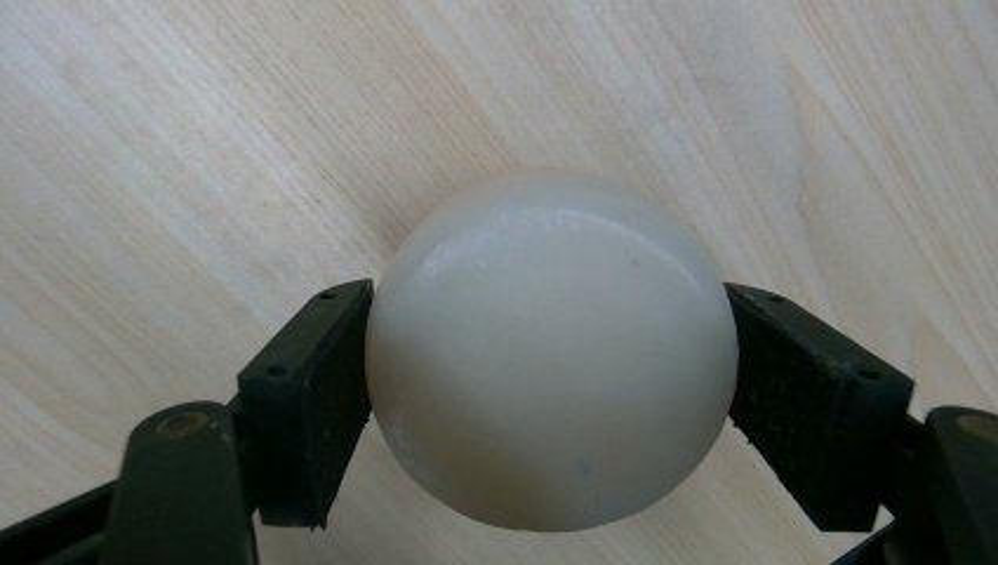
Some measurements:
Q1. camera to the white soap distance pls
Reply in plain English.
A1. 2.9 inches.

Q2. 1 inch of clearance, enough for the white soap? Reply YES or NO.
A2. NO

